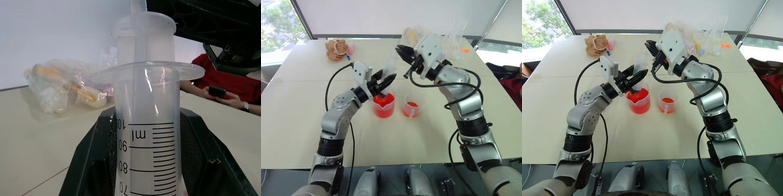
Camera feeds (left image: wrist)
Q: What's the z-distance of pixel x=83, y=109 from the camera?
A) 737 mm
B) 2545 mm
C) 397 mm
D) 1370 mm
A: C
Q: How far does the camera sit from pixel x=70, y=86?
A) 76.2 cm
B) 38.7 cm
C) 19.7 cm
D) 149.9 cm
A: B
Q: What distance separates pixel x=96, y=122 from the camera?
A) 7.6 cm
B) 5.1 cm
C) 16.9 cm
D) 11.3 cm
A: A
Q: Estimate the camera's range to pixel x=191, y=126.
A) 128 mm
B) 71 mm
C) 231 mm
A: B
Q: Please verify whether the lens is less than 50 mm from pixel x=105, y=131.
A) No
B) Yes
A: A
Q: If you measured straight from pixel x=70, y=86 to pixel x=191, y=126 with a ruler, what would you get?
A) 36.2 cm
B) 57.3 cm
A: A
